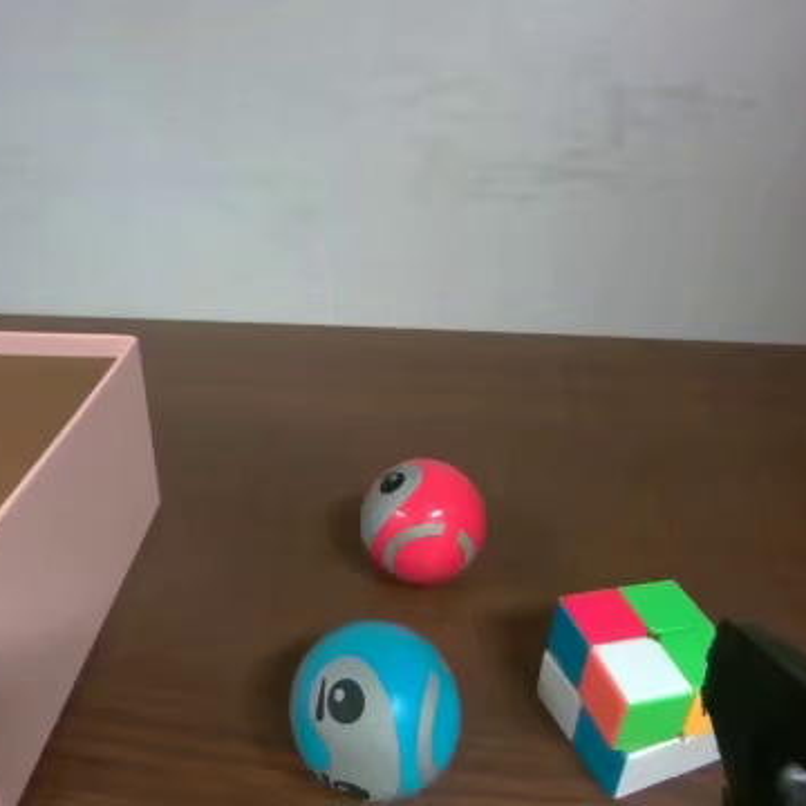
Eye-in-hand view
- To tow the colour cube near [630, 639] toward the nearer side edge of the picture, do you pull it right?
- yes
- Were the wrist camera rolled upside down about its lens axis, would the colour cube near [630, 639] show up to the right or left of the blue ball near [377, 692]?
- left
